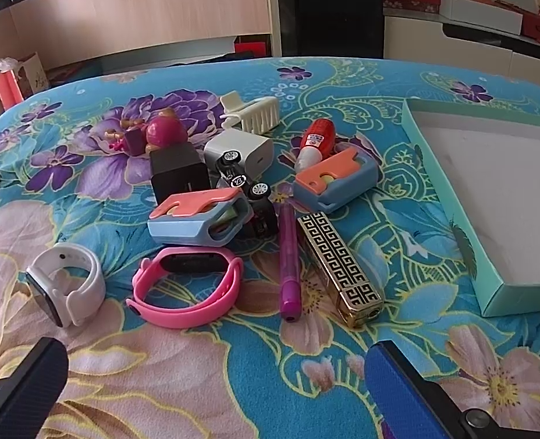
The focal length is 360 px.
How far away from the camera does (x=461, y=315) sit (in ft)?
0.605

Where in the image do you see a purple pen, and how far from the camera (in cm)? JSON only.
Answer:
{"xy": [288, 262], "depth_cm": 19.8}

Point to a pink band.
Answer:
[186, 294]

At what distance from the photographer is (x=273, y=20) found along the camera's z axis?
3.126ft

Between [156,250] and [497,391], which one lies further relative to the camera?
[156,250]

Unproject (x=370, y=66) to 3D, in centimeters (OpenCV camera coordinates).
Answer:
(14.7, -21.4, 45.8)

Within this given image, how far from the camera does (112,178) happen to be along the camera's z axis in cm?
29.8

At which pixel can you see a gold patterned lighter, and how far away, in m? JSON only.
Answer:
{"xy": [341, 271], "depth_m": 0.197}

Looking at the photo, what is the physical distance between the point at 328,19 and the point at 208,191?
1249 millimetres

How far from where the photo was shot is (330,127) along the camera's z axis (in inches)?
12.48

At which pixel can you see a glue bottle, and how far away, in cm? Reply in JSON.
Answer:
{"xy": [315, 142], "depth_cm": 29.5}

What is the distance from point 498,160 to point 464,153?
4.0cm

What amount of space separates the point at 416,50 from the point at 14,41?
1766 mm

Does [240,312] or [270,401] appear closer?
[270,401]

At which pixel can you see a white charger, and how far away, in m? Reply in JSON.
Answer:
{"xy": [240, 149], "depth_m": 0.276}

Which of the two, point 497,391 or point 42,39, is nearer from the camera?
point 497,391

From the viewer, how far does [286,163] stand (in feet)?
1.000

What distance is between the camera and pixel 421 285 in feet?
0.661

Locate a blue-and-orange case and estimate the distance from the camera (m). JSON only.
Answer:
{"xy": [196, 215], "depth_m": 0.200}

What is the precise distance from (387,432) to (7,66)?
153.6 centimetres

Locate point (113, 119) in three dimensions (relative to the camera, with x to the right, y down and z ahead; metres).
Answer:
(-0.180, -0.120, 0.380)

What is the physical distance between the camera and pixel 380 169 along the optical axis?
0.297 metres

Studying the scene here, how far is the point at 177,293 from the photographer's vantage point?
0.657 ft
